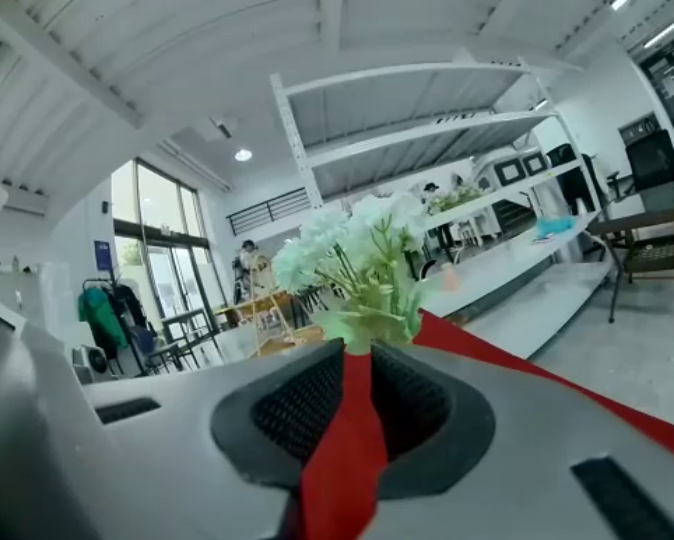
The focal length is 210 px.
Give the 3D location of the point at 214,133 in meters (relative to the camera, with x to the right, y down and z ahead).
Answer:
(-3.036, -3.159, 4.095)

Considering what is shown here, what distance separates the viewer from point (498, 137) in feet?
3.678

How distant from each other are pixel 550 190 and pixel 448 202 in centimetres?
133.4

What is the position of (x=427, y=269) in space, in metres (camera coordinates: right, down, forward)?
(0.728, 0.006, 1.621)

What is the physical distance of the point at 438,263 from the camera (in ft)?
5.205

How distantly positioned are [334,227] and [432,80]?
148.8cm

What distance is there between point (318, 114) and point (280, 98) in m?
0.308

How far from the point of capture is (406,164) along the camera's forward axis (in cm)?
125.1

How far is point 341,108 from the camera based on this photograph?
104.7cm

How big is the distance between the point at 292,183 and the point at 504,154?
249.60 inches

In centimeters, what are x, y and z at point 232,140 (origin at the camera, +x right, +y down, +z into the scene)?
(-279.6, -326.4, 460.9)

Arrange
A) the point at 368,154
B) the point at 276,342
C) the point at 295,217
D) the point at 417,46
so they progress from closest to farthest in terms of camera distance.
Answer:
1. the point at 276,342
2. the point at 368,154
3. the point at 417,46
4. the point at 295,217

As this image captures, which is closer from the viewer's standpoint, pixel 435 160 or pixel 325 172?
pixel 325 172

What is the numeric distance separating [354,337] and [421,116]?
1.883 meters

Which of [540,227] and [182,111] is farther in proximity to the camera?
[182,111]

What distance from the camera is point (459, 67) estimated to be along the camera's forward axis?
80.8cm

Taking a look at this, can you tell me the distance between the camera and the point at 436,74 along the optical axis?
2.843 ft

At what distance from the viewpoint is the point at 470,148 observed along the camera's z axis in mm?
1250

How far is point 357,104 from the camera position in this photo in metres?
1.042

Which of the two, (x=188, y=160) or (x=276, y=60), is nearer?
(x=276, y=60)

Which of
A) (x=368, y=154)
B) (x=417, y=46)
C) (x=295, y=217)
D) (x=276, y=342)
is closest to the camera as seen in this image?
(x=276, y=342)

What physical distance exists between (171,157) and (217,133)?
1.438 metres

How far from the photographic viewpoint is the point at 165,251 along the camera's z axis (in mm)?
4362
